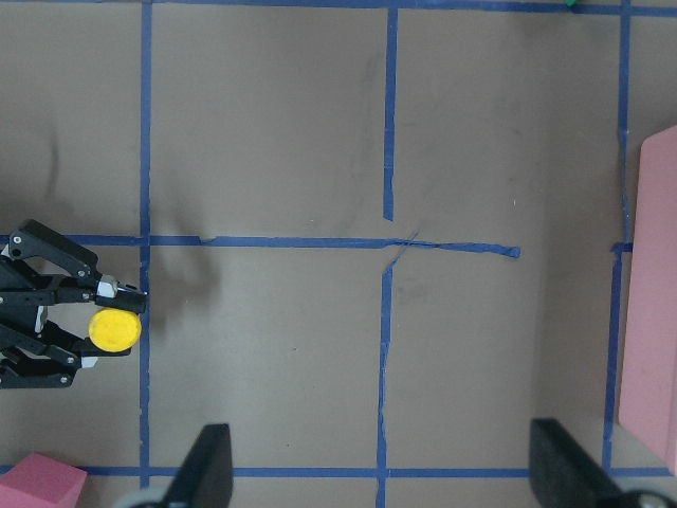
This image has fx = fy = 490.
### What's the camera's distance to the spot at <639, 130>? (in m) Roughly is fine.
0.49 m or so.

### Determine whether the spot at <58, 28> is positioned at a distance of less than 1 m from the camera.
Yes

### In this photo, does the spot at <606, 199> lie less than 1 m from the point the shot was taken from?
Yes

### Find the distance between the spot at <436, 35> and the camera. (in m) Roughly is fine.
Depth: 0.48 m.

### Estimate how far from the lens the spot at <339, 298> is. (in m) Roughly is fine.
Estimated at 0.49 m.

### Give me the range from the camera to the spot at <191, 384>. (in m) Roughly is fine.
Approximately 0.49 m.

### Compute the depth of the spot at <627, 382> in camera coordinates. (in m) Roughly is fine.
Roughly 0.49 m from the viewpoint.

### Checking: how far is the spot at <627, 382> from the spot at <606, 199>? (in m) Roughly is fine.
That's roughly 0.18 m.

